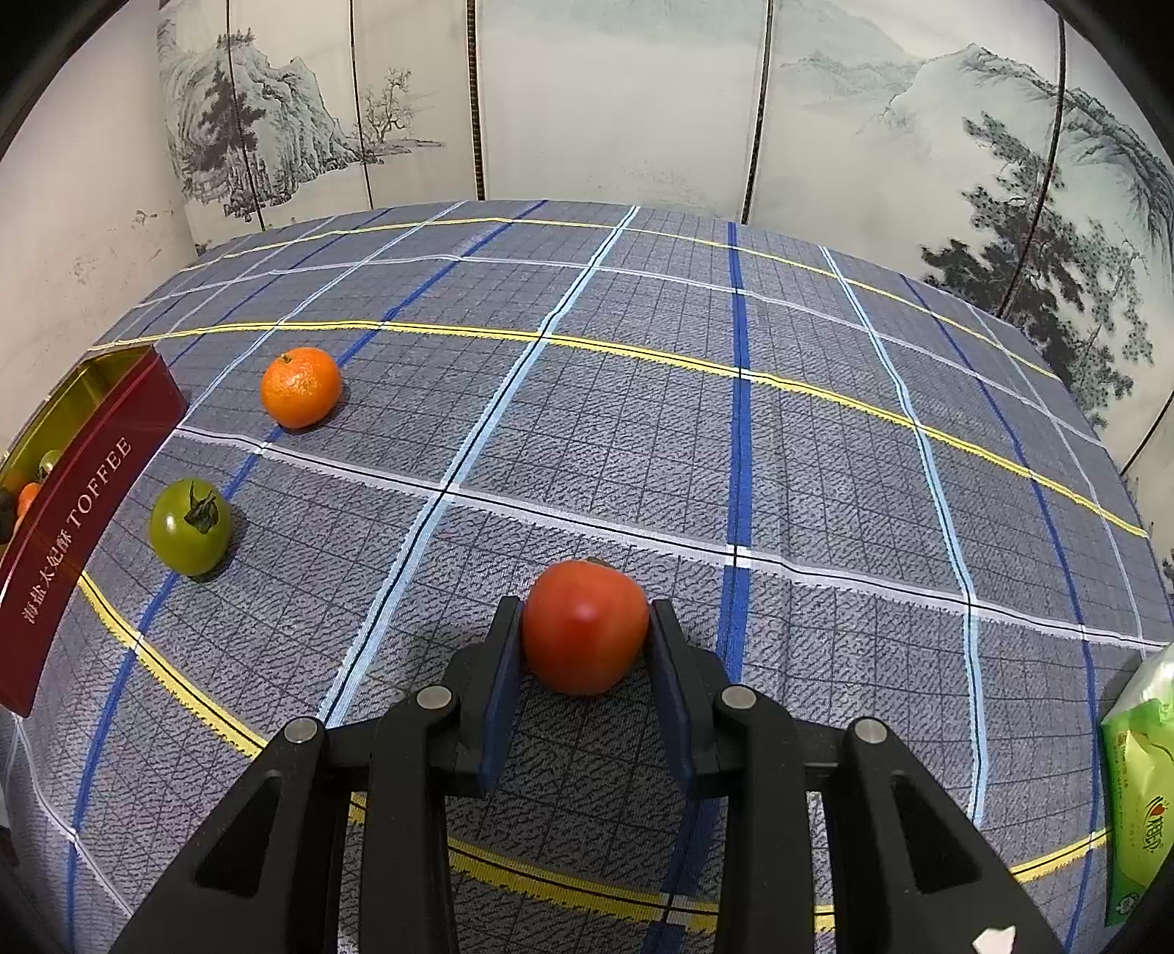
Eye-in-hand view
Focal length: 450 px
If the tangerine at (303, 379) were picked up and set down right beside the red tomato at (585, 617), would it have moved mostly away from the camera or toward the camera? toward the camera
Numbering the items starting from the image's right edge, which gets number 1, the tangerine at (303, 379) or the red tomato at (585, 617)? the red tomato
If this photo were mirrored horizontally, would the tangerine at (303, 379) appear to the left or right of the red tomato at (585, 617)? right
Trimming the image from the top edge downward, which of the green tomato at (202, 544) or the tangerine at (303, 379) stays visible longer? the green tomato
